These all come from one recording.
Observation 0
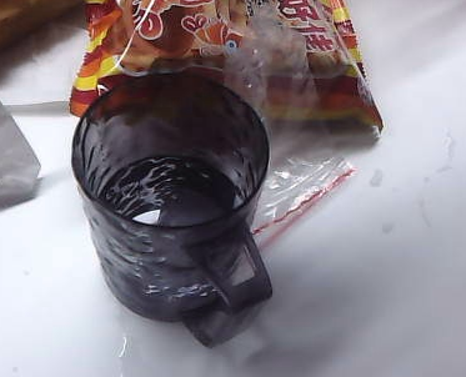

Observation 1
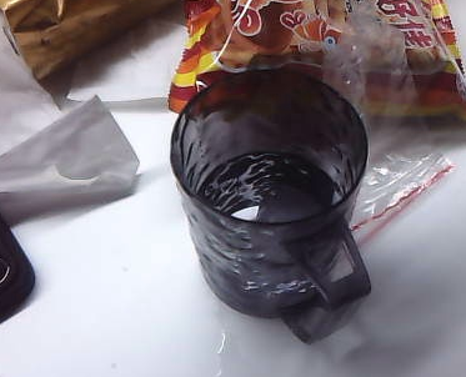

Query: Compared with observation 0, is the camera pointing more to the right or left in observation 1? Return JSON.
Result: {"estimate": "left"}
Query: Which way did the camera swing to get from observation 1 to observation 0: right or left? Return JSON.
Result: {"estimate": "right"}
